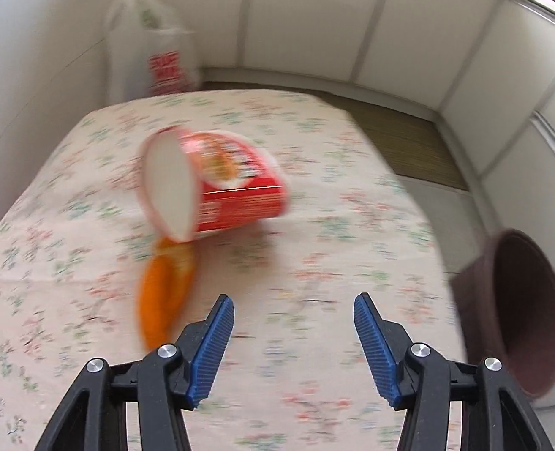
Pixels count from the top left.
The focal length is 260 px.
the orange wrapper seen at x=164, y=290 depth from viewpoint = 18.9 cm
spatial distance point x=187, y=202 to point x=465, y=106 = 99.7 cm
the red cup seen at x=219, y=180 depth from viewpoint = 17.5 cm
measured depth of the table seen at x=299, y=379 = 18.2 cm
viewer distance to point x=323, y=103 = 40.2 cm
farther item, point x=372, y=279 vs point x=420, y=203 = Point x=420, y=203
